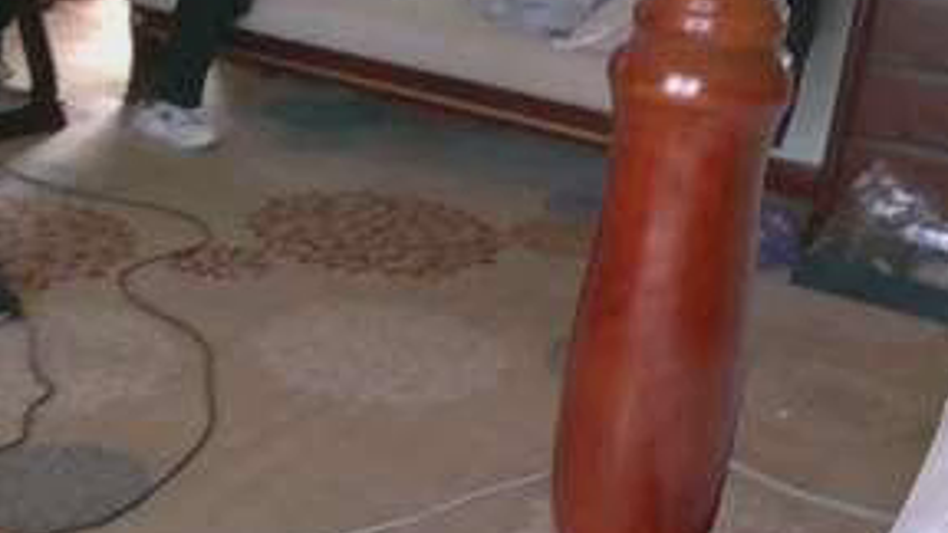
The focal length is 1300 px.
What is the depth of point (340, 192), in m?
3.174
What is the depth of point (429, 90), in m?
3.274
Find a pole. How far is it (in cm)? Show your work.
Location: (679, 238)
Edges: (606, 175), (759, 198)
Apparent span = sqrt((759 - 606)**2 + (198 - 175)**2) = 155 px
Actual span ~ 7.5 cm
Distance = focal length * actual span / apparent span = 1300 * 7.5 / 155 = 62.9 cm
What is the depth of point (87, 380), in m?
2.076
